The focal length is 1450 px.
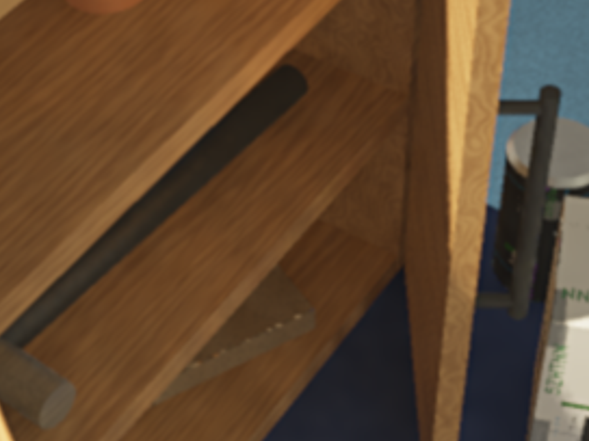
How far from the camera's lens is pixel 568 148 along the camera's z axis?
960 mm

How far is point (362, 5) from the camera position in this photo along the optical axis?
897 mm

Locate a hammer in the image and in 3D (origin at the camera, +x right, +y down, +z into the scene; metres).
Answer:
[141,221], at (-0.087, 0.001, 0.822)

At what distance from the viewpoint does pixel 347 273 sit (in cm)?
102.5

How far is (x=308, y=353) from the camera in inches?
38.45

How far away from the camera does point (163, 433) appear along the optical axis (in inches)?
36.72

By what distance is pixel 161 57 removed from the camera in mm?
720

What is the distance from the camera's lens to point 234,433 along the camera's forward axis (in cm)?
93.3

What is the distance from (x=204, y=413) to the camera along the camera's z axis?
94.3cm
